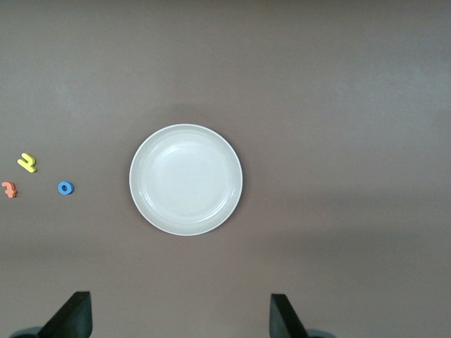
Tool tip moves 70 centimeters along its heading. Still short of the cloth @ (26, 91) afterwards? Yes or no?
Cloth not found
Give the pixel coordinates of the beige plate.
(186, 179)
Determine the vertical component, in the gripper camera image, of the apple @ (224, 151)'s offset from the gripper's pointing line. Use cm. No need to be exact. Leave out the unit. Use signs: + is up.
No apple in this image
